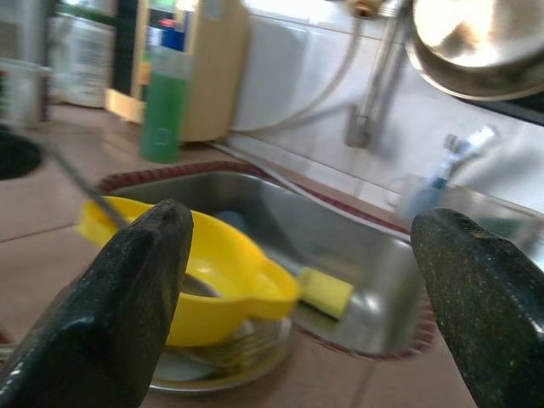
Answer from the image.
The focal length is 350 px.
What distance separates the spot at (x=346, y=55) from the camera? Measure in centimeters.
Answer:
62.6
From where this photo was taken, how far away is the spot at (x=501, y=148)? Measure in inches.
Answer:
21.0
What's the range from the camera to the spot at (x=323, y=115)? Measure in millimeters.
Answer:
666
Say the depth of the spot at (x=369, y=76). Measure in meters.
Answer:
0.609
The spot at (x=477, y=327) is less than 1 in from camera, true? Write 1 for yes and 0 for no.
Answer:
0
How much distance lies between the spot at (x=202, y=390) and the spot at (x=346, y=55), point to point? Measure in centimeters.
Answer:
59.9
